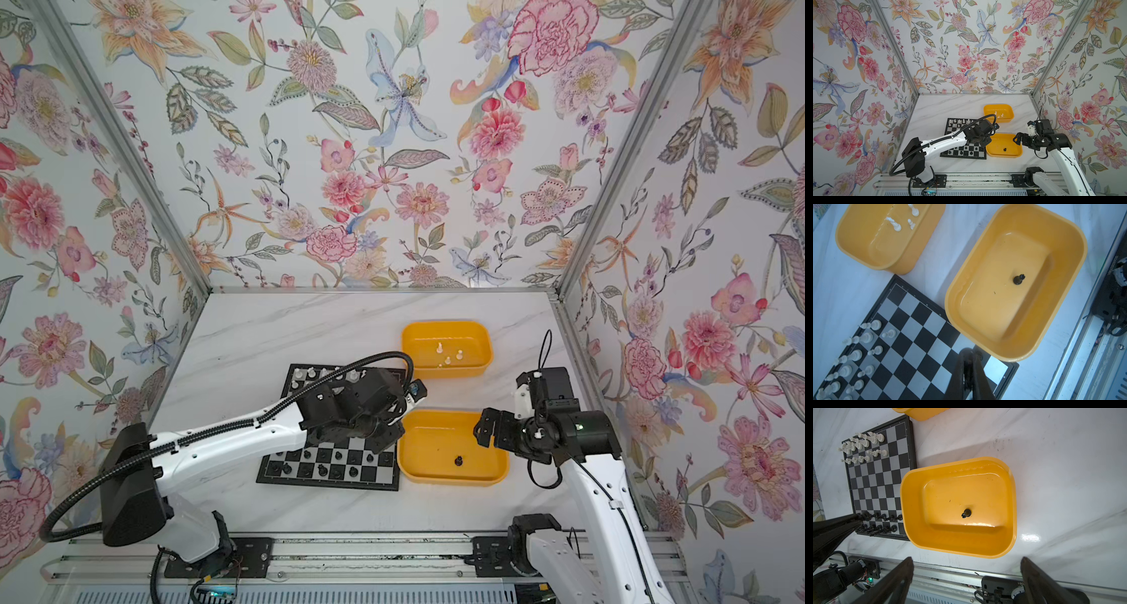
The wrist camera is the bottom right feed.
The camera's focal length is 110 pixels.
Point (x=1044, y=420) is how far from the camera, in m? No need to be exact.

Approximately 0.20 meters.

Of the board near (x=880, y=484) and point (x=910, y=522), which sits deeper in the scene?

The board near (x=880, y=484).

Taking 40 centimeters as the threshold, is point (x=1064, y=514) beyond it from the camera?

Nope.

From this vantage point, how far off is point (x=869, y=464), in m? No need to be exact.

Approximately 0.35 meters.

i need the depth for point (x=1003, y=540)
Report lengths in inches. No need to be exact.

Approximately 8 inches.

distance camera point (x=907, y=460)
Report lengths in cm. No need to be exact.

Approximately 29 centimeters.

